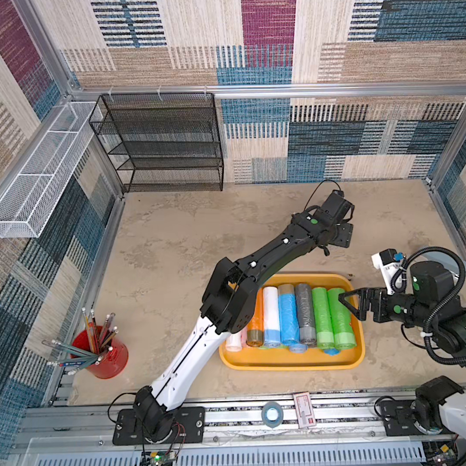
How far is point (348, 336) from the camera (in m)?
0.797
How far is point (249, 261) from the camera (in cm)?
64.0
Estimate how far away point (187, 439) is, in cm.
72.9
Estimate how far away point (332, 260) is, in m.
1.029
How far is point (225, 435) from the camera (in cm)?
73.8
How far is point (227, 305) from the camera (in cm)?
62.9
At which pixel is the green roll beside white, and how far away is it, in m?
(324, 330), 0.806 m
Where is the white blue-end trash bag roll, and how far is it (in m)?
(271, 300), 0.862 m
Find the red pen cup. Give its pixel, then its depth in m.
(95, 347), 0.788 m
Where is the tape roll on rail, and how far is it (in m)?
(270, 423), 0.740 m
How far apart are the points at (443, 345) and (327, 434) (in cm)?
37.4
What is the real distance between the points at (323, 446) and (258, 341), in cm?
26.0
